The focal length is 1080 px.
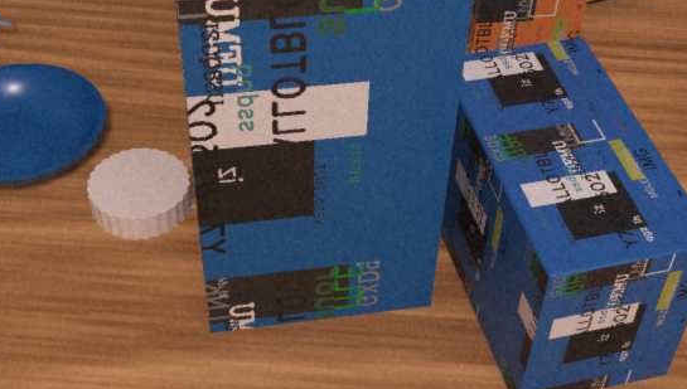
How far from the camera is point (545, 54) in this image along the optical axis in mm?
445

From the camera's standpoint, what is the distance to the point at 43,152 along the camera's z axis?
50.5 cm

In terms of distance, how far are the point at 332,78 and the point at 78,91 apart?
8.20 inches

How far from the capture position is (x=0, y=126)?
0.517 metres

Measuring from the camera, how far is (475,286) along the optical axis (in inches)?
17.43

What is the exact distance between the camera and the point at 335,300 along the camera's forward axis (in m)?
0.438

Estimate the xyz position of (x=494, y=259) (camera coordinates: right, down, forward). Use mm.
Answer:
(58, 25, 414)

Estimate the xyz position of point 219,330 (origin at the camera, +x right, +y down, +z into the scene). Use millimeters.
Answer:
(-50, 55, 439)

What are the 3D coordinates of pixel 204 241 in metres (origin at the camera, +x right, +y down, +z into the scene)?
(-0.051, 0.017, 0.400)

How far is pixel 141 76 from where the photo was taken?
552mm

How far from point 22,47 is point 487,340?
0.292 meters

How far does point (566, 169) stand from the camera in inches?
15.68

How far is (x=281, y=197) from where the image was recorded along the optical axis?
390 millimetres

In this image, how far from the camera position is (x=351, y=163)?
1.260ft
